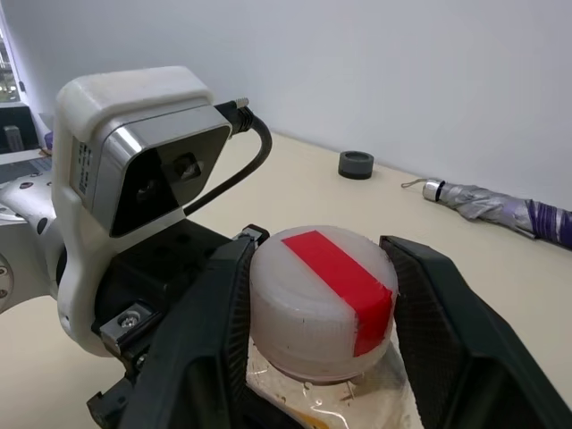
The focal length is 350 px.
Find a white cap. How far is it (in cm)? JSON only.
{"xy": [324, 281], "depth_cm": 8.4}
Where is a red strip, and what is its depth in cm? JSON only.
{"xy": [349, 279], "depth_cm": 8.5}
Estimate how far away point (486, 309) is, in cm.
6.6
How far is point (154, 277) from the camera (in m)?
0.137
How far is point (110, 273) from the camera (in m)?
0.148
